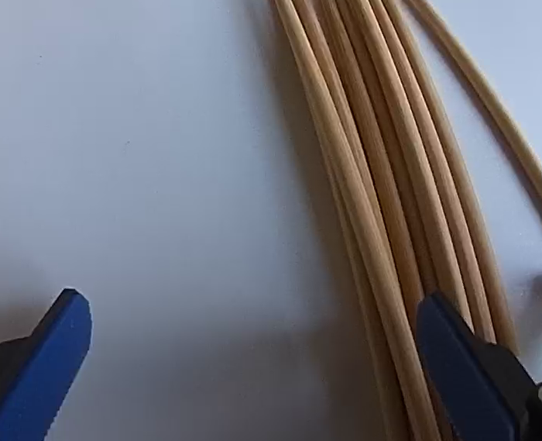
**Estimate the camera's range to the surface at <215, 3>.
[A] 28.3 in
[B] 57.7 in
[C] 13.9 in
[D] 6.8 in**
[D]

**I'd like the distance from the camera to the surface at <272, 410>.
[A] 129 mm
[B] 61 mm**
[A]

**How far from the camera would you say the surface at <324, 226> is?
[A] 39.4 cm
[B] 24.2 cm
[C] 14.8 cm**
[C]

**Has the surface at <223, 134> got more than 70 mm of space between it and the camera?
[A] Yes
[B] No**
[A]

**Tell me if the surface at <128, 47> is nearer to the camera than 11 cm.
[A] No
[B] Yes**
[A]

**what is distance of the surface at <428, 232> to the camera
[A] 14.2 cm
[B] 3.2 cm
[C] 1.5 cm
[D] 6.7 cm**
[A]

